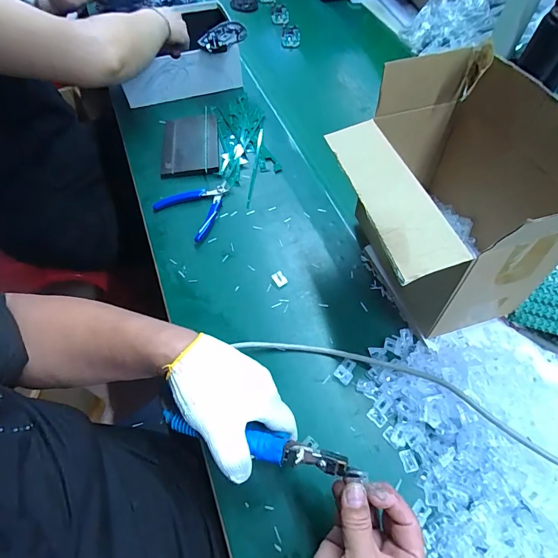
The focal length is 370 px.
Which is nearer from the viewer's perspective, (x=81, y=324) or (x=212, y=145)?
(x=81, y=324)

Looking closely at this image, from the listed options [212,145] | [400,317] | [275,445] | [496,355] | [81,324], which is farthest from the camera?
[212,145]

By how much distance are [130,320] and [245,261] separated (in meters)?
0.21

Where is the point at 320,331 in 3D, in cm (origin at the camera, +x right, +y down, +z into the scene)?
(5.6, 7.0, 48.8)

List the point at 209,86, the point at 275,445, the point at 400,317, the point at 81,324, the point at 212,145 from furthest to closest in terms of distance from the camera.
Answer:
the point at 209,86, the point at 212,145, the point at 400,317, the point at 81,324, the point at 275,445

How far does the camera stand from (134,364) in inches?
14.12

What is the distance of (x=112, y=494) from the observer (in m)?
0.31

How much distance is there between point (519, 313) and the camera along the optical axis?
46.4 centimetres

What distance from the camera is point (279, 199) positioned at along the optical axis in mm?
602

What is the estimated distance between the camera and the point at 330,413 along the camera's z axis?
0.43 meters

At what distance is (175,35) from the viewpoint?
0.71 m

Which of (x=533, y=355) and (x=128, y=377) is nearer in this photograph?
(x=128, y=377)

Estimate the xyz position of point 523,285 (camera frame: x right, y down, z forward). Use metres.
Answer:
(0.264, 0.007, 0.395)

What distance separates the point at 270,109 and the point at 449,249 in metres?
0.52

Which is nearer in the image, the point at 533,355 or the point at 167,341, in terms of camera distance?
the point at 167,341

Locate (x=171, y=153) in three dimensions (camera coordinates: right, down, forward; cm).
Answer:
(-18.4, -21.5, 62.6)

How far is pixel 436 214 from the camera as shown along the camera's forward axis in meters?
0.34

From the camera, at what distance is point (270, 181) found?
630 mm

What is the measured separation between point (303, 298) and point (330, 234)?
120mm

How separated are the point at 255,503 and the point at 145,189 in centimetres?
49.1

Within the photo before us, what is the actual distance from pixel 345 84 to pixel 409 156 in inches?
22.11

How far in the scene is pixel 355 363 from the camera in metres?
0.46

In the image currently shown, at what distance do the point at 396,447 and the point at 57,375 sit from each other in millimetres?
371
